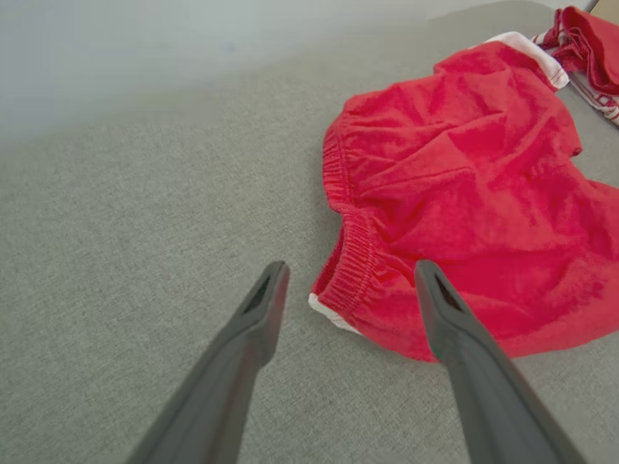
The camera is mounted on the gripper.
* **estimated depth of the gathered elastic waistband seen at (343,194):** 191 mm
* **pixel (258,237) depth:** 205 mm
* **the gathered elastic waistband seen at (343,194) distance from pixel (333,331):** 81 mm
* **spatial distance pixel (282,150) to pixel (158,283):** 128 mm
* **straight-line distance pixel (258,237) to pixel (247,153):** 77 mm
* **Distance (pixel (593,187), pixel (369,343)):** 209 mm
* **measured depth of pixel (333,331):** 175 mm
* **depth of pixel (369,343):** 172 mm
